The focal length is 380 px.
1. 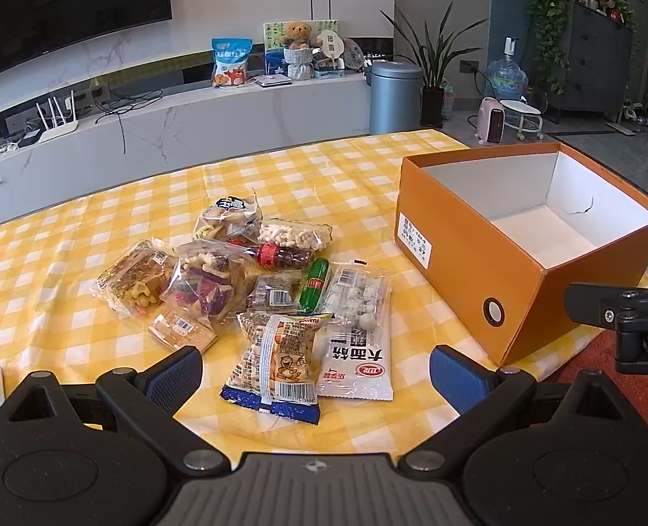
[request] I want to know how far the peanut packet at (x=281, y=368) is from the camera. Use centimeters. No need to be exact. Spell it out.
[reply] twenty-seven centimetres
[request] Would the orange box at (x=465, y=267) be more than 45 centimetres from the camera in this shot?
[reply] no
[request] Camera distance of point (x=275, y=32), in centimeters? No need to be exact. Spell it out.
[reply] one hundred fifty-eight centimetres
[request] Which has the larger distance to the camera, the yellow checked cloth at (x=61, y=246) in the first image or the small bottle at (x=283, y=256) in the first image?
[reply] the yellow checked cloth
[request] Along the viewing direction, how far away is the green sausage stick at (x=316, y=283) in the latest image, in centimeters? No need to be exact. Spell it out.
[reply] thirty-seven centimetres
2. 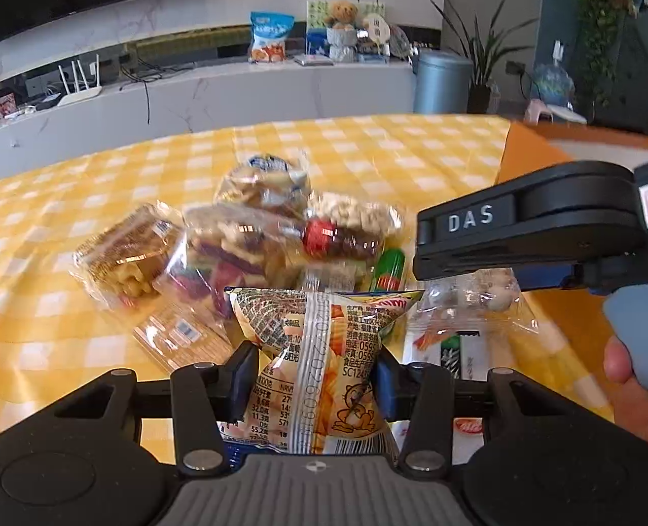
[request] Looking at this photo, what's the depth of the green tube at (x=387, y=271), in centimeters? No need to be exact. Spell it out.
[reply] twenty-six centimetres
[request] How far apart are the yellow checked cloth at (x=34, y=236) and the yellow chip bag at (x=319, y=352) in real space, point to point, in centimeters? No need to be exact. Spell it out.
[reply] thirty-seven centimetres
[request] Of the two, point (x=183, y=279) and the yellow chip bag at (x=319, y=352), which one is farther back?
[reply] point (x=183, y=279)
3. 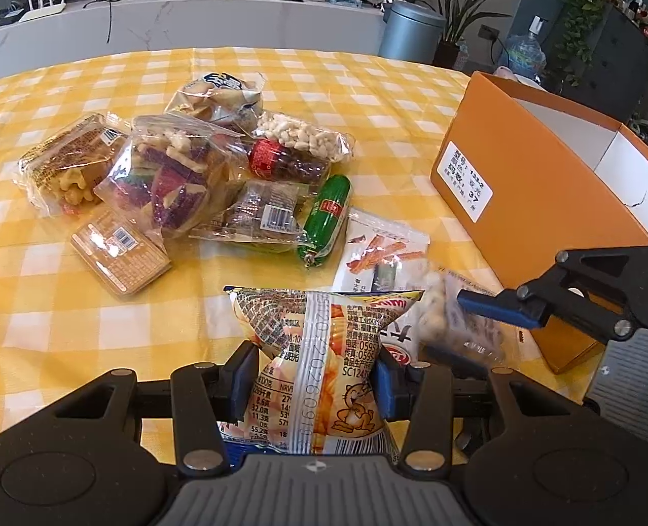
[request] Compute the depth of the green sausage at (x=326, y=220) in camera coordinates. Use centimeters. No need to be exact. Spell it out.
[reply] twenty-four centimetres
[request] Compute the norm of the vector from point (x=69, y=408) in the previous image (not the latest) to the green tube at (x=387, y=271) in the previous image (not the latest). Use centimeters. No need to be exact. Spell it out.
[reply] twenty-two centimetres
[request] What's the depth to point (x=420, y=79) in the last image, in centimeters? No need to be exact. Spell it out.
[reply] fifty-five centimetres
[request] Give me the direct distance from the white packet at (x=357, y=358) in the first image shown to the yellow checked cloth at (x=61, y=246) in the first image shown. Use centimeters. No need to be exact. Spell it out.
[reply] forty-six centimetres
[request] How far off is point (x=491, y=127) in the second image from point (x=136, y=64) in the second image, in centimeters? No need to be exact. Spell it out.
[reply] one hundred fifty-two centimetres
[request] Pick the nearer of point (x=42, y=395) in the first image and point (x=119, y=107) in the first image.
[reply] point (x=42, y=395) in the first image
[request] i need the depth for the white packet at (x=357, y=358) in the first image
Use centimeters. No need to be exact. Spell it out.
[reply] thirty-two centimetres
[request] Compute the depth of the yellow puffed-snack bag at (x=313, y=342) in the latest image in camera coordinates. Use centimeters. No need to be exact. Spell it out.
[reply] twelve centimetres
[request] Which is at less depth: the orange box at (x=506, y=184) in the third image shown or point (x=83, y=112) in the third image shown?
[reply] the orange box at (x=506, y=184) in the third image shown
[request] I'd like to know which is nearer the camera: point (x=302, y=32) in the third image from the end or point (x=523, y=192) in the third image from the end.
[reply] point (x=523, y=192) in the third image from the end
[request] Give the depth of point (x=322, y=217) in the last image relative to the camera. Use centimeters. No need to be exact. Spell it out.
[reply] twenty-four centimetres
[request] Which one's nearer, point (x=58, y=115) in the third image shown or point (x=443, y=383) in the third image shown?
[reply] point (x=443, y=383) in the third image shown
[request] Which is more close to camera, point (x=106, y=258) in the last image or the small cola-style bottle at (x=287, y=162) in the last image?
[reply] point (x=106, y=258) in the last image
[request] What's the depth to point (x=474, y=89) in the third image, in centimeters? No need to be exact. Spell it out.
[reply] twenty-six centimetres
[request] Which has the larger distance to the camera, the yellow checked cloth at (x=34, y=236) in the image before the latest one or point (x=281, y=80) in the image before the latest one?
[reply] point (x=281, y=80) in the image before the latest one
